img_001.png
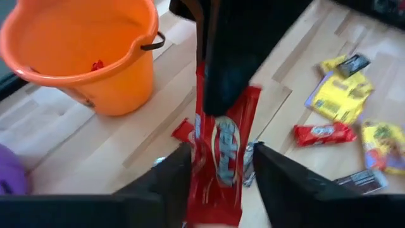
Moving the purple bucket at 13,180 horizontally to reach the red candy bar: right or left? right
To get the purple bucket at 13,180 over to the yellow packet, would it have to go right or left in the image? right
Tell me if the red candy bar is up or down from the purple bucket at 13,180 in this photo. up
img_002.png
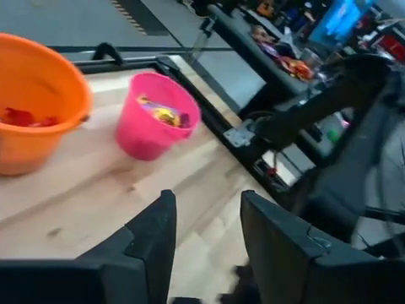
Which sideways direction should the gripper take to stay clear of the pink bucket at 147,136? right
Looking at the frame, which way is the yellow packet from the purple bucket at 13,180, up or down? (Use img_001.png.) up
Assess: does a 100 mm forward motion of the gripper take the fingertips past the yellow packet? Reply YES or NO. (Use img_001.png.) NO
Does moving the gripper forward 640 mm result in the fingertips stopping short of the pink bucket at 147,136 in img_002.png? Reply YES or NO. NO
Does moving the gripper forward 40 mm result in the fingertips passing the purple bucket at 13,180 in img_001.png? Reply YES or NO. NO
